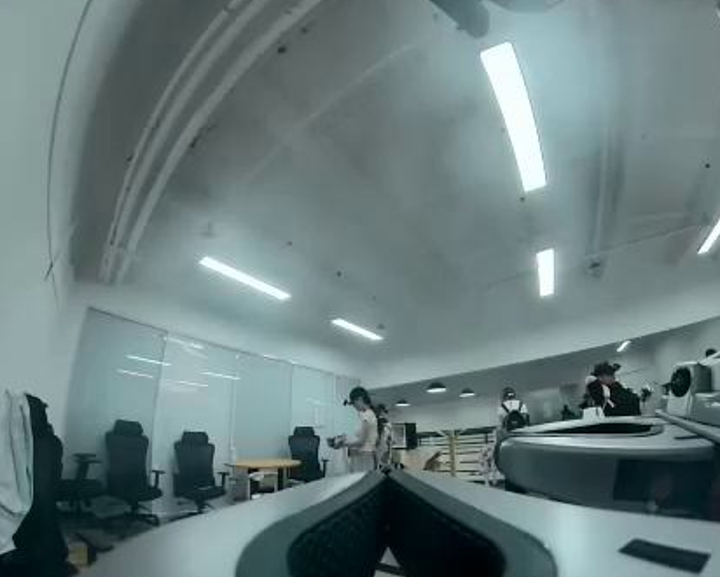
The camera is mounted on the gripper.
Input: Estimate how far from the lens pixel column 259, row 448 is. I need it in m. Answer in JSON.
Output: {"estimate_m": 3.39}
Input: What's the range from the camera to pixel column 495, row 252, in m? Answer in JSON.
Output: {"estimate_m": 3.90}
Input: Okay, pixel column 249, row 406 versus pixel column 579, row 187: which one's closer to the camera? Answer in JSON.
Output: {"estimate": "pixel column 579, row 187"}
Input: What distance is pixel column 168, row 499 from the camera at, in m? Answer in JSON.
Output: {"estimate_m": 2.16}
Input: Tell me how far into the scene pixel column 249, row 208 sits, measured from the camera. I need it in m. Answer in JSON.
Output: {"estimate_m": 3.32}
